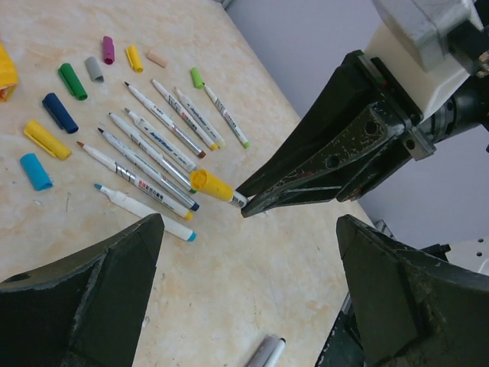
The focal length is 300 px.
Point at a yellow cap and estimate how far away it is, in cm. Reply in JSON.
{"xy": [36, 133], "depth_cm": 25.7}
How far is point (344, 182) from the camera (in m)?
0.223
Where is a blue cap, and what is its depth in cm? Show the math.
Location: (31, 164)
Endpoints: (26, 154), (45, 189)
Span in the image = sqrt((45 - 26)**2 + (189 - 154)**2) = 40 px
Actual span ~ 3.2 cm
Distance = focal length * actual span / span in the image = 300 * 3.2 / 40 = 24.0 cm
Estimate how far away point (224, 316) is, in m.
0.303
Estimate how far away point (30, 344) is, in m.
0.064
